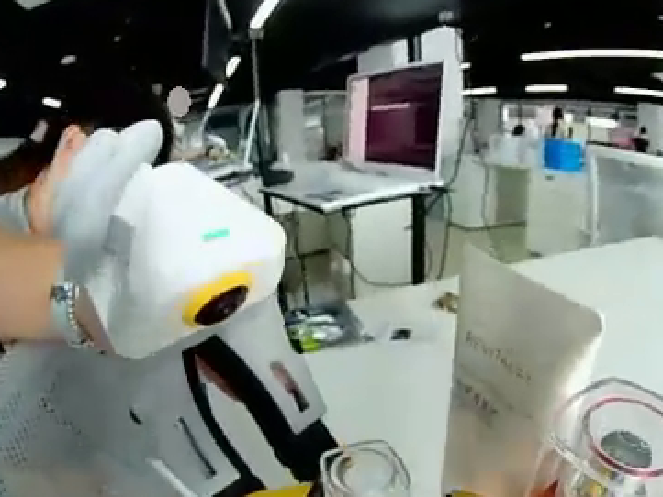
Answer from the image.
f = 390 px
how much further back is point 221,378 compared to the tall white REVITALIFT tube near 515,387
Use mm.
Answer: 80
For this image, determine the depth of point 568,176. Use mm.
Answer: 2460
What is the depth value of point 623,470, in mm?
Answer: 55
Along the viewing direction, how far away is point 241,409, in mm?
Answer: 333
